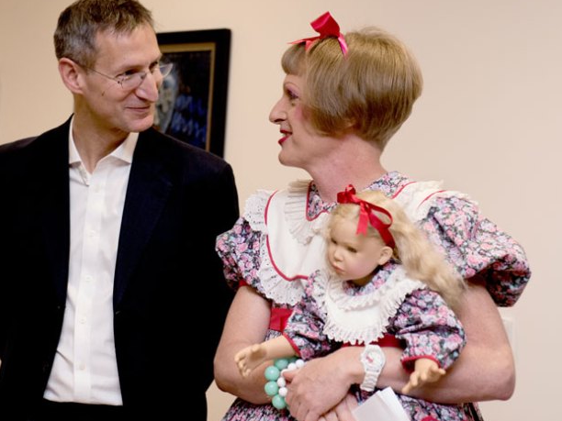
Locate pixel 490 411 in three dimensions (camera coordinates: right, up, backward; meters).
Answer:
(0.70, -0.67, -2.78)

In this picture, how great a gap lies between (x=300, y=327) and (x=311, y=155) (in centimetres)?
36

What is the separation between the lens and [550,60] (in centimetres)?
270

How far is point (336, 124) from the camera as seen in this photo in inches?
64.4

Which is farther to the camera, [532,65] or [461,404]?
[532,65]

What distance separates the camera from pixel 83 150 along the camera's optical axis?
2.28 m

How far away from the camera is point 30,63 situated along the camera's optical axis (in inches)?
153

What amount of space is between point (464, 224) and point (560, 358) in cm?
132

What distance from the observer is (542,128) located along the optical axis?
271 centimetres

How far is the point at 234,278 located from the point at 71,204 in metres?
0.65

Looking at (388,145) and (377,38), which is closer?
(377,38)

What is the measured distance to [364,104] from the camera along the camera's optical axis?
5.29ft

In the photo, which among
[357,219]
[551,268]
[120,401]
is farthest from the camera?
[551,268]

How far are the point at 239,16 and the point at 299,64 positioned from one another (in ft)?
5.55

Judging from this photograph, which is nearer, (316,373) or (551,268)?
(316,373)

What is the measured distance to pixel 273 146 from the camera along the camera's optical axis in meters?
3.25

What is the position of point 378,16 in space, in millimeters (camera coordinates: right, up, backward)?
(351, 698, -2993)

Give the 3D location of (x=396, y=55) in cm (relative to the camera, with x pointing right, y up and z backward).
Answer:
(22, 30, -162)

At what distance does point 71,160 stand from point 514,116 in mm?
1443

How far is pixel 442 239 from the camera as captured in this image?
5.16ft

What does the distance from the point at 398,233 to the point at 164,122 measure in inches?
84.8

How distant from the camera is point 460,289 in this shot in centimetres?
153

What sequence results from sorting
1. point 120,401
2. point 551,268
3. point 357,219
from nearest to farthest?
1. point 357,219
2. point 120,401
3. point 551,268
